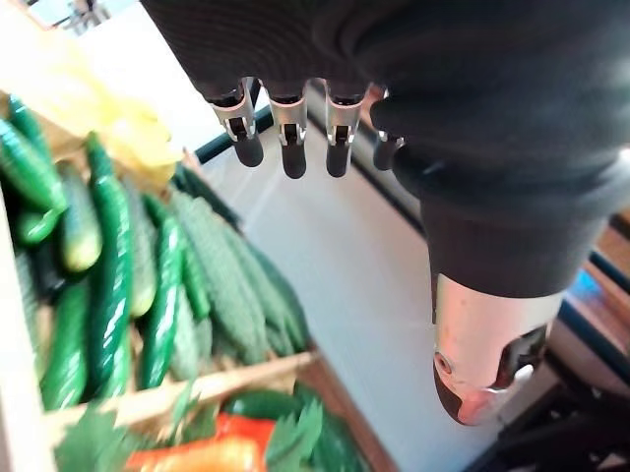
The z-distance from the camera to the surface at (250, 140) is 15.7 centimeters.
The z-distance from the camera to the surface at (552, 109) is 4.4 centimeters.
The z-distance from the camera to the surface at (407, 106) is 5.6 centimeters.
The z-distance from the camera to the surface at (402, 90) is 5.5 centimeters.
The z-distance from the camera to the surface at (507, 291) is 7.2 centimeters.
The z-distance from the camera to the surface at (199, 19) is 6.3 centimeters.
